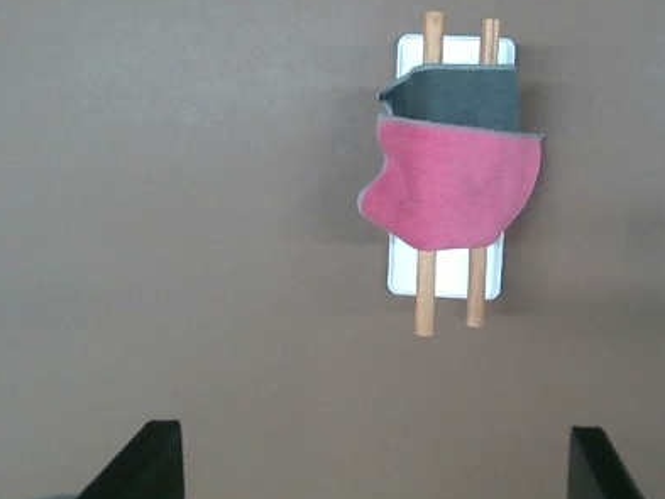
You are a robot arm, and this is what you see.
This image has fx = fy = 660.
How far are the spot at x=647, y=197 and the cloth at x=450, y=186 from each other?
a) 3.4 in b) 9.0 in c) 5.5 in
b
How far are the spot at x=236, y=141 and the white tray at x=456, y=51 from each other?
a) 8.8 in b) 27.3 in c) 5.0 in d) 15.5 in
a
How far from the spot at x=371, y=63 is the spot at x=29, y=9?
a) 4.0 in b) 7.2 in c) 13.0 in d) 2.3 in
c
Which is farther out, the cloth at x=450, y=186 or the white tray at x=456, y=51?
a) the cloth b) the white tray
b
